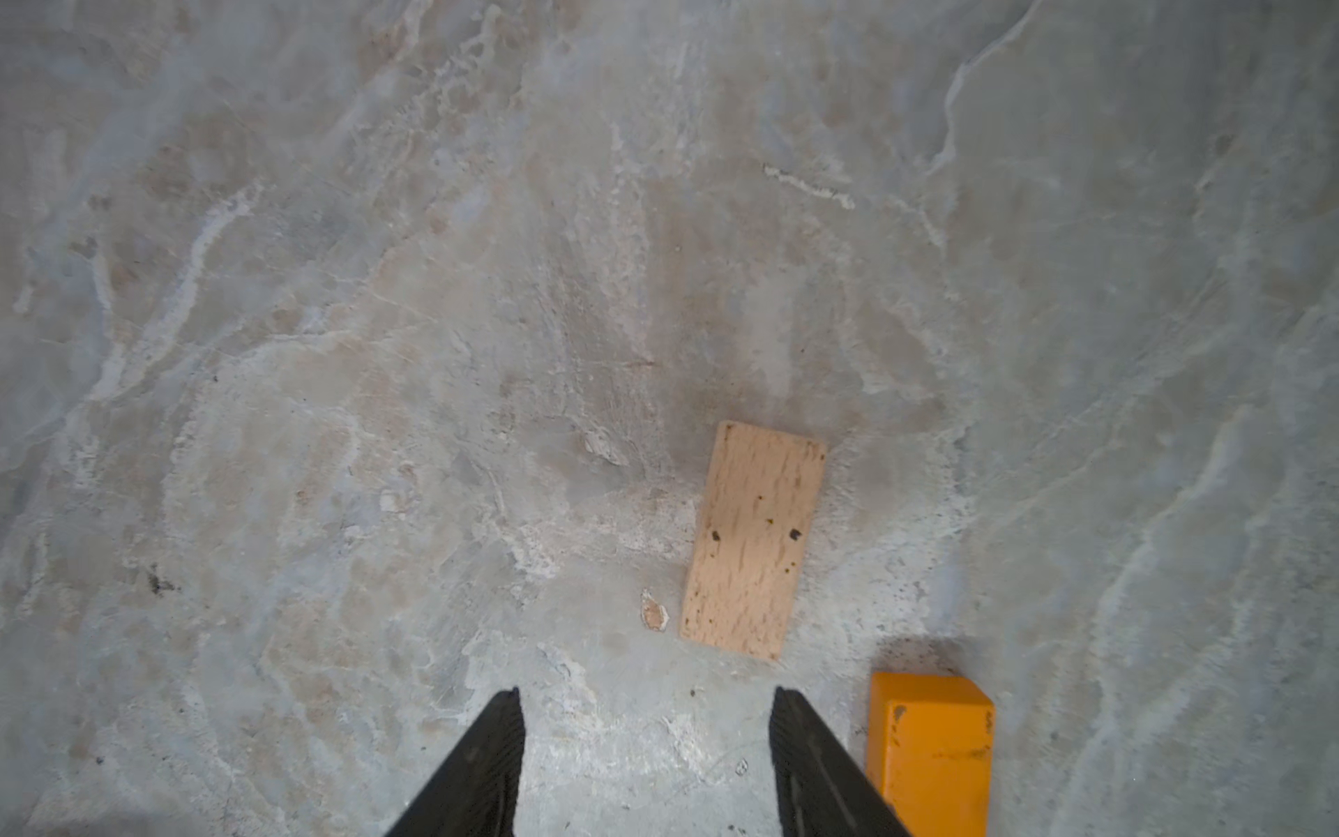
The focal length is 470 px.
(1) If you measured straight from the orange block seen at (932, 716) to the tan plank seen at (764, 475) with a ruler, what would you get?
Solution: Looks like 7.8 cm.
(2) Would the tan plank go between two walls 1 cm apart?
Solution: No.
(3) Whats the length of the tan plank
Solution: close to 5.9 cm
